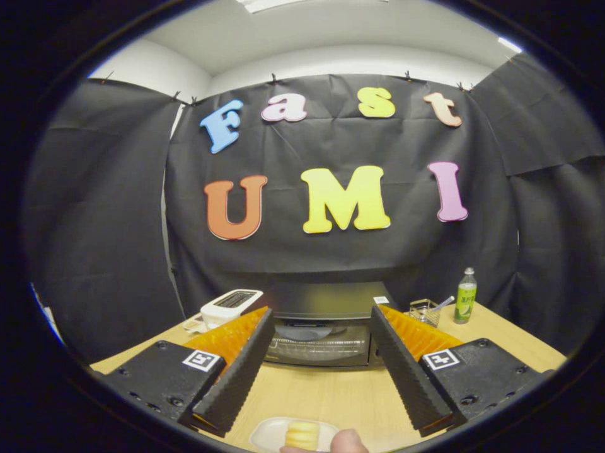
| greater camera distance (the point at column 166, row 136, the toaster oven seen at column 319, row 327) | The point at column 166, row 136. |
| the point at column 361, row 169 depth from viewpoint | 825 millimeters. |
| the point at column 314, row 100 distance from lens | 912 millimeters. |
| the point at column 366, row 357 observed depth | 327 millimeters. |
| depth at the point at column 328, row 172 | 844 millimeters. |
